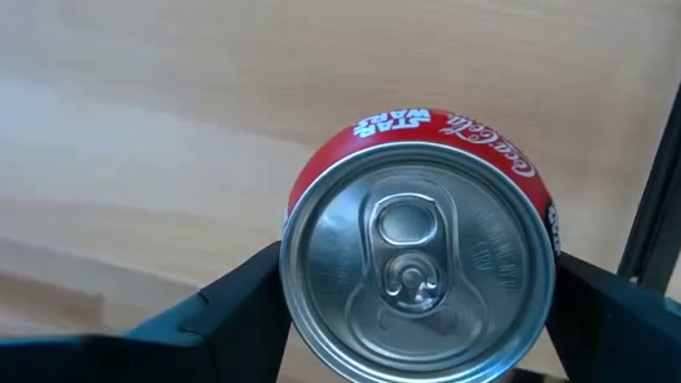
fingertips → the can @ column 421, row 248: 2.8 cm
